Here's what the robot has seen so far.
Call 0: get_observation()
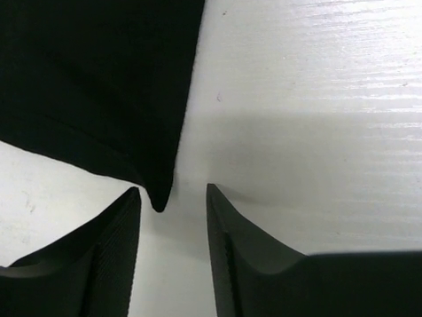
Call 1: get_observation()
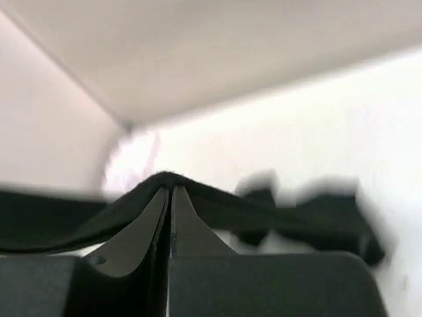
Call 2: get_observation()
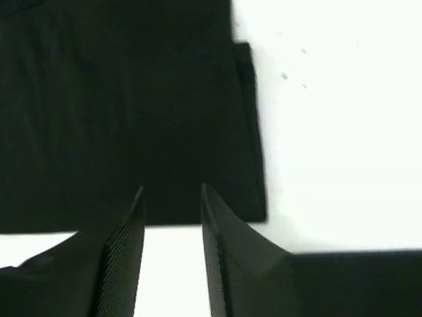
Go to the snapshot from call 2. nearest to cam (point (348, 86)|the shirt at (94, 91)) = Point (348, 86)
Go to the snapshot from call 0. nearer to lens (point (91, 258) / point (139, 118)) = Point (91, 258)
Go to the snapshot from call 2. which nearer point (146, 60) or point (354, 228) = Point (354, 228)
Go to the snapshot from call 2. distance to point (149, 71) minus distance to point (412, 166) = 8.9 centimeters
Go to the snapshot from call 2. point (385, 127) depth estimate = 20.0 centimeters
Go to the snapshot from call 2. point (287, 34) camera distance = 23.1 centimeters
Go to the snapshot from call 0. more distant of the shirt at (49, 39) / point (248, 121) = The shirt at (49, 39)
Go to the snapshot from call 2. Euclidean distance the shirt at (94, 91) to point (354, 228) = 23.9 centimeters
